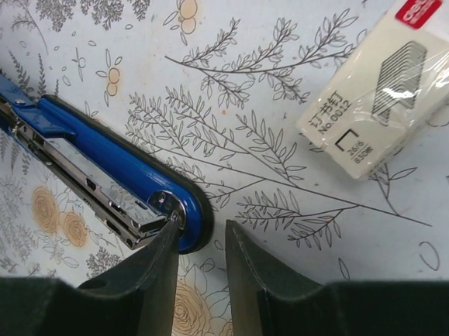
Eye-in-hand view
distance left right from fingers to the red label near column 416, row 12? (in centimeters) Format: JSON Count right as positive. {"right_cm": 6.1}
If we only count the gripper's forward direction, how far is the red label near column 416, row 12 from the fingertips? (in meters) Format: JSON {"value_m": 0.012}
